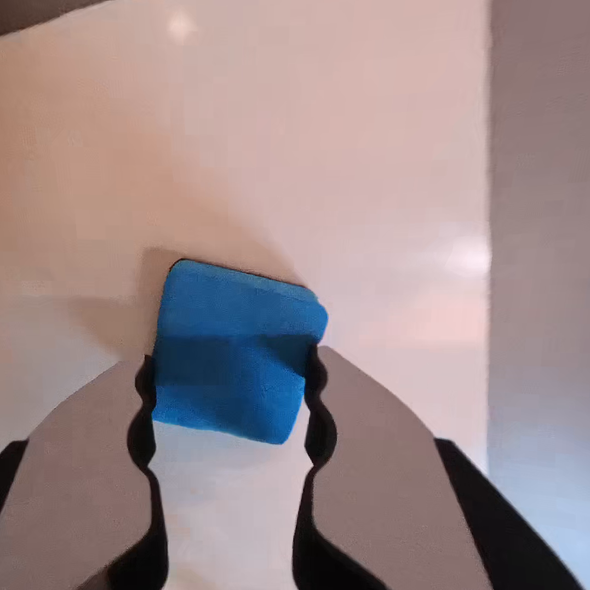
The difference in camera distance, the point at (497,365) minus the point at (441,486), is 8.5 centimetres.
The point at (500,224) is more remote from the camera than the point at (76,558) by 9.8 centimetres.
How much farther the point at (445,167) is than the point at (137,383) from the camera: 4.5 centimetres.
The camera is separated from the point at (122,113) by 13.6 centimetres.
The distance of the point at (445,167) from the point at (137,383) is about 11.0 centimetres.
Taking depth into account, the point at (500,224) and the point at (76,558) are 14.8 centimetres apart.
